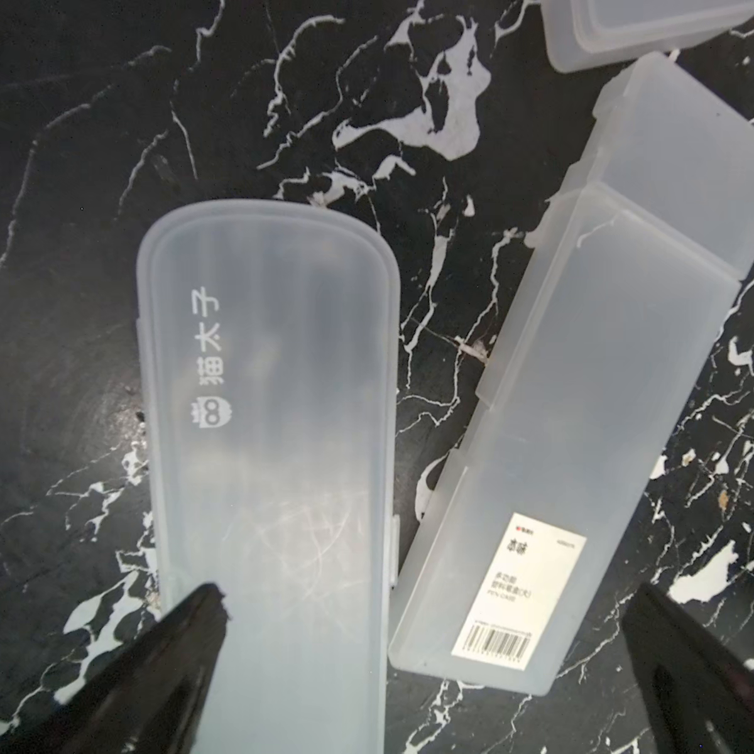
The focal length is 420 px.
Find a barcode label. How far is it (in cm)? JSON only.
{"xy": [519, 591], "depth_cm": 15.3}
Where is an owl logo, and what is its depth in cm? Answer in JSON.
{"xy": [213, 413], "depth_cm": 12.8}
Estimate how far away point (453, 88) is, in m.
0.138
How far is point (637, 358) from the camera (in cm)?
14.7
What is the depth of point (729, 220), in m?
0.144
